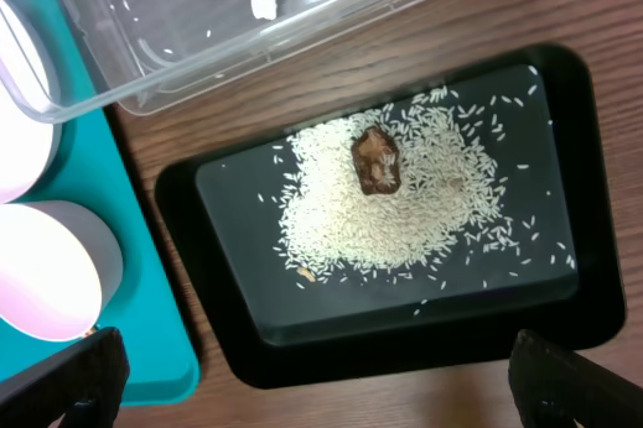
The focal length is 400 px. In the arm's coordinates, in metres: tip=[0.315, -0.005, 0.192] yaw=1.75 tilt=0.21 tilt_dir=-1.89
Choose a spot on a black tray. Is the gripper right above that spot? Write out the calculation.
Black tray: pixel (337, 330)
Going straight down, the gripper lands at: (367, 174)
Error right in the picture ≈ -0.020 m
Error up in the picture ≈ -0.140 m
Picture right, in the arm's axes = (cos(yaw), sin(yaw)) = (cos(1.75), sin(1.75)) = (-0.178, 0.984)
Picture up, in the arm's axes = (-sin(yaw), cos(yaw)) = (-0.984, -0.178)
Move = error right · picture right + error up · picture up = -0.020 · (-0.178, 0.984) + (-0.140) · (-0.984, -0.178) = (0.141, 0.005) m
Target = tip + move = (0.315, -0.005) + (0.141, 0.005) = (0.456, 0.000) m
Distance to move = √(0.141² + 0.005²) = 0.141 m
Lined up (within 0.02 m)? 0.141 ≥ 0.02, so no
